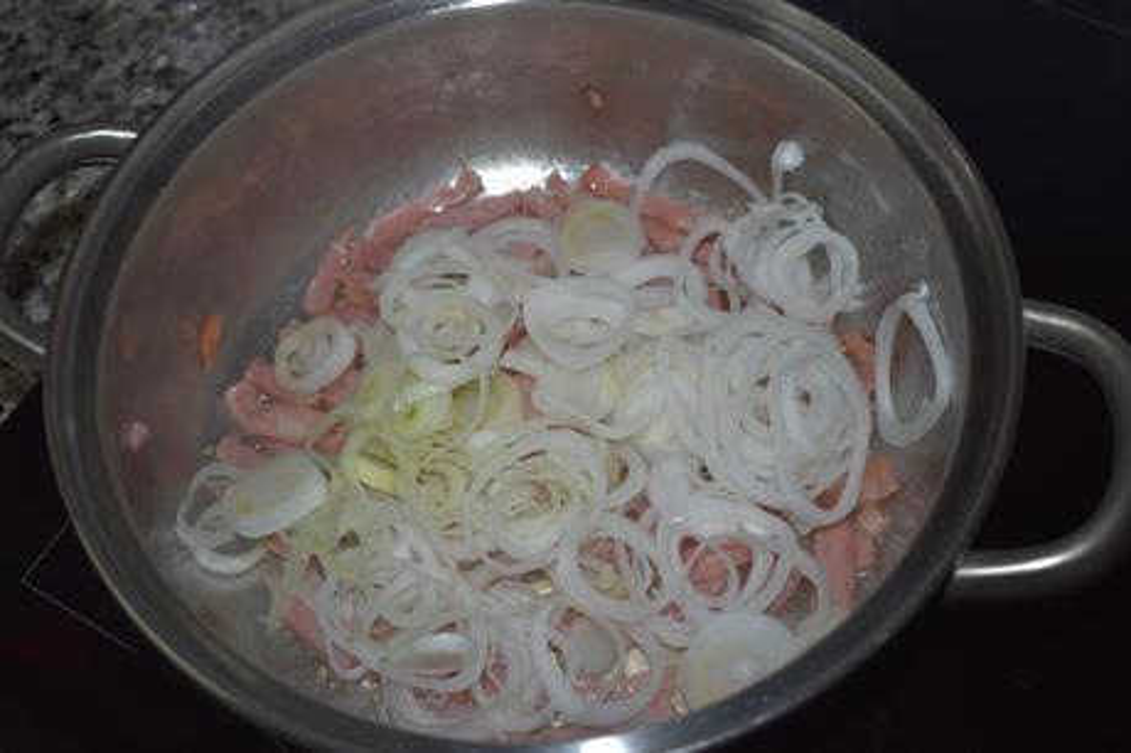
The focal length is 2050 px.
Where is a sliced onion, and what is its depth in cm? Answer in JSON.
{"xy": [883, 370], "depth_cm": 52.4}
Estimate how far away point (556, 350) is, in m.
0.527
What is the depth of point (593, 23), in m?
0.540
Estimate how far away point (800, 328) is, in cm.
52.7
